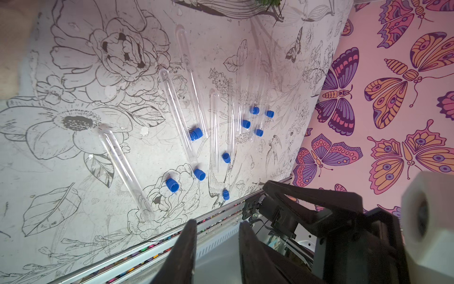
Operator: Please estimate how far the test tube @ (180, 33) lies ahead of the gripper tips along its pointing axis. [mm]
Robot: 175 mm
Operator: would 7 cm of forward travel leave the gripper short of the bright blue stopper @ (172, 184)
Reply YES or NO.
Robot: YES
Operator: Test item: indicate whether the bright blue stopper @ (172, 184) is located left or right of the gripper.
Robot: left
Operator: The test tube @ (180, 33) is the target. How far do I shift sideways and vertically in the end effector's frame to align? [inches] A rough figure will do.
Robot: left by 2 in and up by 4 in
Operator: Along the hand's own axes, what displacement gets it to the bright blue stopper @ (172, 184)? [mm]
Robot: left by 73 mm, down by 84 mm and forward by 130 mm
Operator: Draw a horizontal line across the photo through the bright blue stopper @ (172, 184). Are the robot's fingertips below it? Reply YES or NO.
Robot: YES
